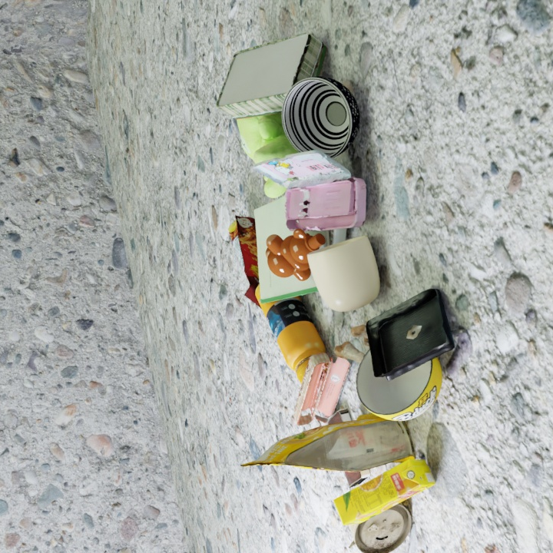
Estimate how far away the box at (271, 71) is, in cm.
115.6
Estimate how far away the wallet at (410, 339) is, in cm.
91.1
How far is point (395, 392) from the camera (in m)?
0.91
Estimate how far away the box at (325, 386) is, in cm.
122.7
